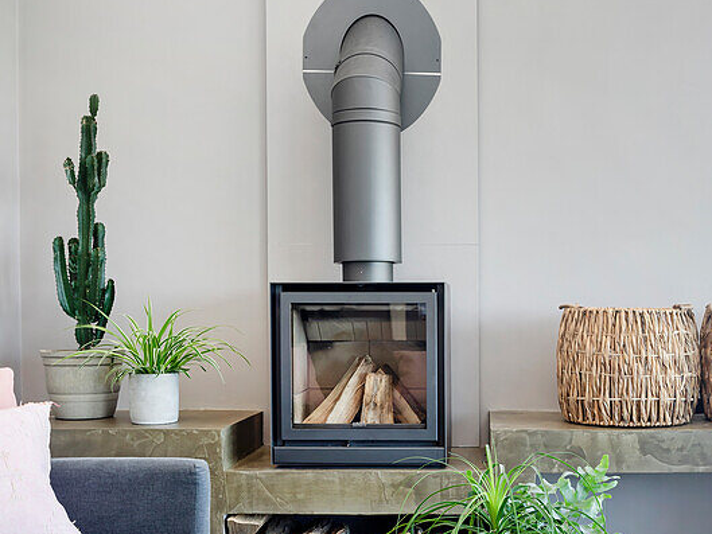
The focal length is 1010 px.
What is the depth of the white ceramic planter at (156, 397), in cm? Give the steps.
Endpoints: (128, 400), (179, 400)
Physical size ≈ 17.8 cm
Apparent size = 179 − 128 = 51 px
Depth = focal length × physical size / apparent size = 1010 × 17.8 / 51 = 352.5 cm
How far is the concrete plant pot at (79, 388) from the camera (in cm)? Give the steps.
Endpoints: (45, 384), (118, 384)
Physical size ≈ 26.4 cm
Apparent size = 118 − 45 = 73 px
Depth = focal length × physical size / apparent size = 1010 × 26.4 / 73 = 365.3 cm
